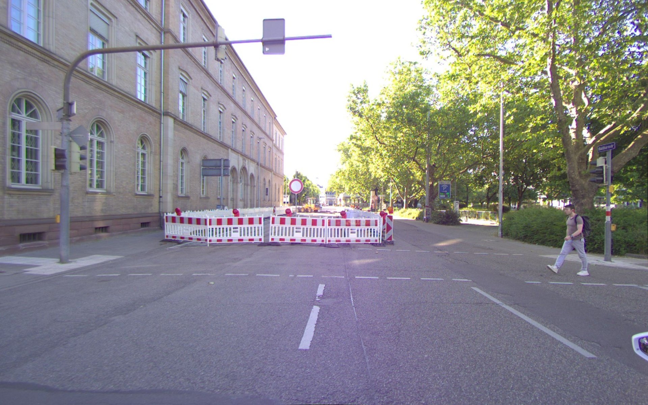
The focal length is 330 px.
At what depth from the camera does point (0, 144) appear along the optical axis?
915cm

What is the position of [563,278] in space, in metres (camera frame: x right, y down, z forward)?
(5.26, 1.57, 7.39)

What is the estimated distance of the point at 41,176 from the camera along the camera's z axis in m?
10.6

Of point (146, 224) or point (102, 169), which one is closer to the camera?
point (102, 169)

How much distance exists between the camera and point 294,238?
12.4 metres

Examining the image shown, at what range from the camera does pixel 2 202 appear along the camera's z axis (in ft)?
30.3

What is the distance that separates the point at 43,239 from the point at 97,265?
4.18m

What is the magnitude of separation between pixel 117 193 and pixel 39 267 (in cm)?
711

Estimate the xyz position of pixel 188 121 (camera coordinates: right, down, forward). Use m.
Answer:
(-8.32, -4.84, 20.09)

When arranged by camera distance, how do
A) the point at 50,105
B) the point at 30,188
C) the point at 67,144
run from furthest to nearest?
the point at 50,105
the point at 30,188
the point at 67,144

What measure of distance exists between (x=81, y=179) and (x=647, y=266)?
18215 millimetres

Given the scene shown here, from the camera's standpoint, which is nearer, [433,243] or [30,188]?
[30,188]

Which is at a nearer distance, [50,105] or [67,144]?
[67,144]

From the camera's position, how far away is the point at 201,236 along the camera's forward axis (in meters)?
12.6

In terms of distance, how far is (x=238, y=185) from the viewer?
33052 millimetres

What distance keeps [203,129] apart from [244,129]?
11.4 meters

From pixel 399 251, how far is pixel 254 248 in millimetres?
4747

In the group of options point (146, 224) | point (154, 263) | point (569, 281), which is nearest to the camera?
point (569, 281)

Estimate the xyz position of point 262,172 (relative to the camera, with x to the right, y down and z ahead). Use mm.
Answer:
(-8044, -3940, 41732)

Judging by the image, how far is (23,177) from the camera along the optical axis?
10.1m

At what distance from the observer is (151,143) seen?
1667 centimetres

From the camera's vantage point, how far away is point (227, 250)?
10.2 metres

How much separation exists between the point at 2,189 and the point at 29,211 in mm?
1016
